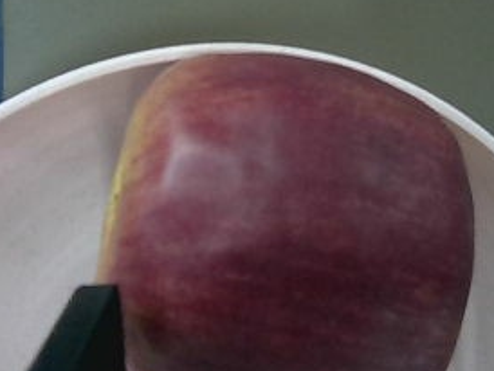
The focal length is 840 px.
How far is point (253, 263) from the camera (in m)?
0.150
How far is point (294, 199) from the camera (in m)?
0.152
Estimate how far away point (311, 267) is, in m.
0.151
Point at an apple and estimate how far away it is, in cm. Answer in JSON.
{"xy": [289, 244], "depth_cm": 15.1}
